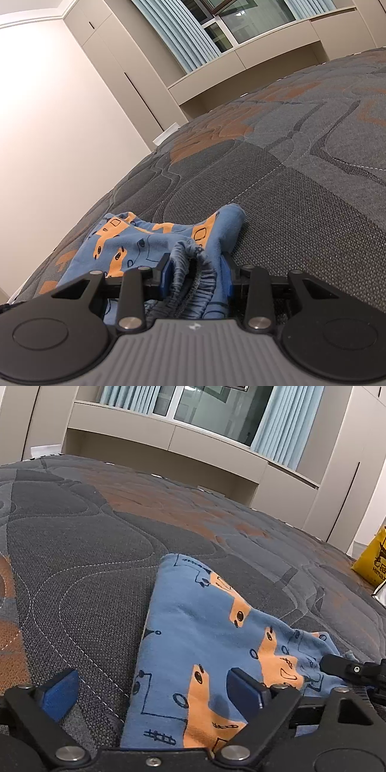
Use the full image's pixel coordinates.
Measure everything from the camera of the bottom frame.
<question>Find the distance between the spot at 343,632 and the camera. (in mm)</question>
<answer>Estimated at 421 mm.</answer>
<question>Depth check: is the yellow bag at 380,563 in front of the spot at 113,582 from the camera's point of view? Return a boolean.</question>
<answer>False</answer>
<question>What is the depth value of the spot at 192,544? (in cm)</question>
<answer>The camera is 50.3 cm from the spot at 192,544.</answer>
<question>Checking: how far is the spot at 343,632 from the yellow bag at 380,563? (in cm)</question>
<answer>My estimate is 73.4 cm.</answer>
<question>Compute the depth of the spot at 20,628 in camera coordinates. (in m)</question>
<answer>I'd say 0.177 m.</answer>
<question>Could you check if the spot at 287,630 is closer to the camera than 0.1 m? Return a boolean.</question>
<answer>False</answer>
